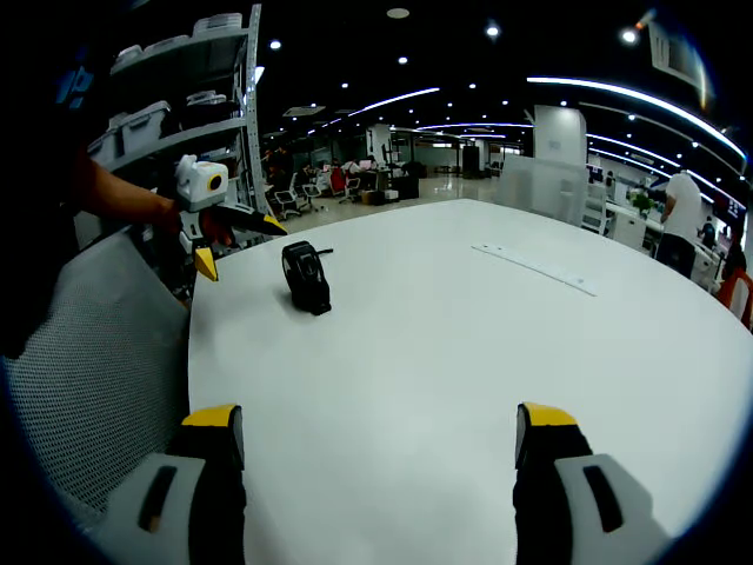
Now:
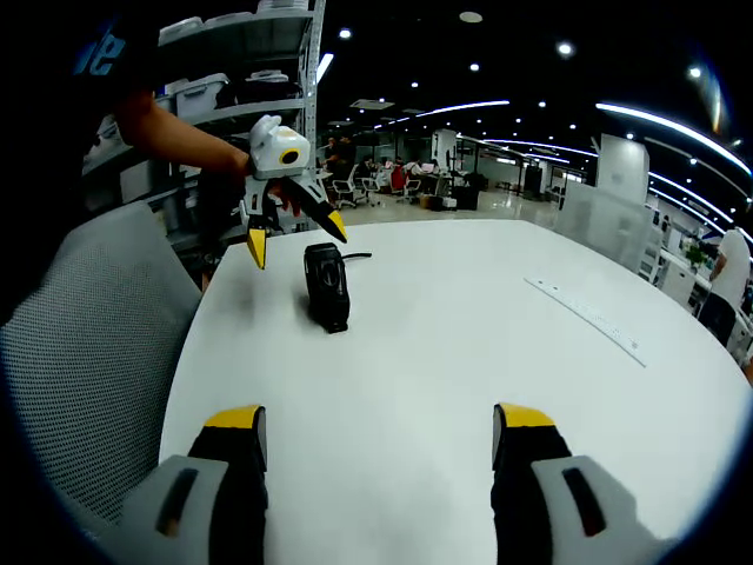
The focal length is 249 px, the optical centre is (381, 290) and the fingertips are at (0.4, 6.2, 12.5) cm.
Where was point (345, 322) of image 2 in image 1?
[328, 303]
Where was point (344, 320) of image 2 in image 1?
[327, 302]
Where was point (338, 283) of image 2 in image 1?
[317, 272]
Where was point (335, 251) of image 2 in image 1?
[309, 246]
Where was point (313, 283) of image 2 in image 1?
[295, 276]
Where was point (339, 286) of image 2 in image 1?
[318, 275]
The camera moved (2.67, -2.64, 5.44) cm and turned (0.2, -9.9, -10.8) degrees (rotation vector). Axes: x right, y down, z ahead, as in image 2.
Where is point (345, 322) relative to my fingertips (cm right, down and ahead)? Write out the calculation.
In image 1: (328, 303)
Lens distortion: small
Without the rotation = (328, 303) rotated by (-0.2, 9.9, 10.8) degrees = (370, 298)
Disparity in x = 370 − 345 = 25 px
Pixels from centre = 370 − 381 = -11 px
Depth = (focal length × move right − pixels from centre × move ahead) / disparity = (249 × 2.67 − (-11) × 5.44) / 25 = (664.83 − (-59.84)) / 25 = 724.67 / 25 = 29.0 cm
Right of the camera = (x − centre x) × depth / focal length = (345 − 381) × 29.0 / 249 = -4.2 cm
Down from the camera = (y − centre y) × depth / focal length = (322 − 290) × 29.0 / 249 = 3.7 cm
From the fingertips = (right, down, depth) − fingertips = (-4.2, 3.7, 29.0) − (0.4, 6.2, 12.5) = (-4.6, -2.5, 16.5) cm
Between the fingers? no
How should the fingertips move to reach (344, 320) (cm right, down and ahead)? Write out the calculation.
In image 1: (327, 302)
Lens distortion: small
Without the rotation = (327, 302) rotated by (-0.2, 9.9, 10.8) degrees = (369, 296)
Disparity in x = 369 − 344 = 25 px
Pixels from centre = 369 − 381 = -12 px
Depth = (focal length × move right − pixels from centre × move ahead) / disparity = (249 × 2.67 − (-12) × 5.44) / 25 = (664.83 − (-65.28)) / 25 = 730.11 / 25 = 29.2 cm
Right of the camera ≈ -4.5 cm
Down from the camera ≈ 3.6 cm
From the fingertips = (right, down, depth) − fingertips = (-4.5, 3.6, 29.2) − (0.4, 6.2, 12.5) = (-4.9, -2.6, 16.7) cm
Between the fingers? no
